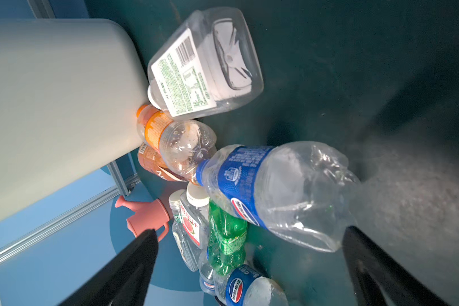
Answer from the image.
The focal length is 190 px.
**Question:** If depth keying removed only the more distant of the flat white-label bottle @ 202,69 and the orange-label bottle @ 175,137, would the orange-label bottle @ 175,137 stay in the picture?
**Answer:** No.

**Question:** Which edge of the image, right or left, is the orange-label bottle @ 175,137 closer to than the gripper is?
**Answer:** Left.

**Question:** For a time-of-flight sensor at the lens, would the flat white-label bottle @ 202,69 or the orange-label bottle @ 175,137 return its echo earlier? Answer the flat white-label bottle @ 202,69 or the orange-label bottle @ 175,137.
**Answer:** The flat white-label bottle.

